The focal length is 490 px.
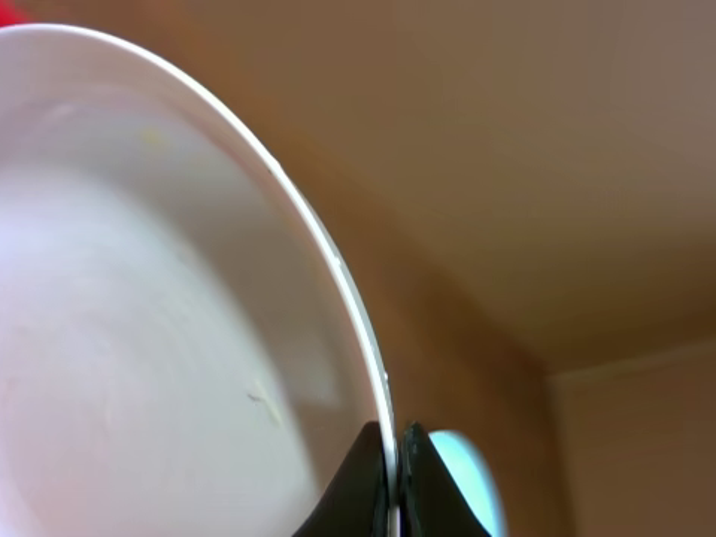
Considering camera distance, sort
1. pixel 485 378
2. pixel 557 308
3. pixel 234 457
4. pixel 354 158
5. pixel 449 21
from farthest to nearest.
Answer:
pixel 557 308
pixel 485 378
pixel 354 158
pixel 449 21
pixel 234 457

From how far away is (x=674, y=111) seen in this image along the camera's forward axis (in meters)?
0.46

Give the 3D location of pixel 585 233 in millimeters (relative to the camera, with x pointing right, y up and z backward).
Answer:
(290, 44, -594)

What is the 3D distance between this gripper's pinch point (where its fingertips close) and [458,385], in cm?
52.7

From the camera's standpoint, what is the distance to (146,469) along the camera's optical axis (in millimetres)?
135

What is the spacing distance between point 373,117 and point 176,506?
1.402 feet

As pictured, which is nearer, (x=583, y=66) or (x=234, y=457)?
(x=234, y=457)

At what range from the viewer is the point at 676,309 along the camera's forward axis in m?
0.70

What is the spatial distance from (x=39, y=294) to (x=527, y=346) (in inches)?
30.58

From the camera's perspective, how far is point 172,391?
13.2cm

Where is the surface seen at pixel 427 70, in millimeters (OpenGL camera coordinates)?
(66, 186, -450)

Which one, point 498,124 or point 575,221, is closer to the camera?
point 498,124

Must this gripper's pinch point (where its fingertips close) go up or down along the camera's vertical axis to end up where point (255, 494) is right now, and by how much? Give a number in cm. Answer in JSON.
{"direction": "down", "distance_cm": 2.2}

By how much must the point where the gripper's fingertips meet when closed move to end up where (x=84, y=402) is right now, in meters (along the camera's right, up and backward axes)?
(-0.084, -0.003, -0.048)

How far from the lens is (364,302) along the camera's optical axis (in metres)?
0.50

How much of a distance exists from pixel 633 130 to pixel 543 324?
364 mm

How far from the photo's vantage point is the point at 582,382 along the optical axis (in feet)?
2.75

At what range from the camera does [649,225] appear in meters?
0.58

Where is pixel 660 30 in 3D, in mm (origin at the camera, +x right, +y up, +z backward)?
(263, 207, -399)

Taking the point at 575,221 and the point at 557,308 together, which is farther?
the point at 557,308

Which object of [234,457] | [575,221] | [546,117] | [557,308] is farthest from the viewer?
[557,308]

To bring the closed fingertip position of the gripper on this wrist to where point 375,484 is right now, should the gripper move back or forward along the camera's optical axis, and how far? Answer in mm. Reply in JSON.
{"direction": "back", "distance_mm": 26}

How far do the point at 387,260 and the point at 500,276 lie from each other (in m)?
0.20

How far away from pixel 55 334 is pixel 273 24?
0.37 m

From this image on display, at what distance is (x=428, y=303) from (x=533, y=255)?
0.520 feet

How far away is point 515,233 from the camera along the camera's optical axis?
605 millimetres

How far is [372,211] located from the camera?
58.3 cm
